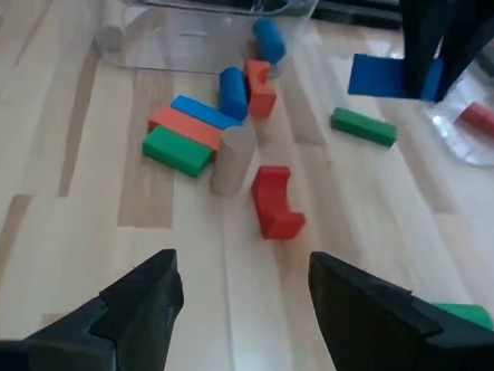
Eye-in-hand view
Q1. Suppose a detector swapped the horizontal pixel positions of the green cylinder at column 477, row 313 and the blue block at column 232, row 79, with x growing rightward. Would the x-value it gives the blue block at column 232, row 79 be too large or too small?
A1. Too large

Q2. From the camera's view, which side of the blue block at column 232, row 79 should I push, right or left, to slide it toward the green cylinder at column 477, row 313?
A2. Left

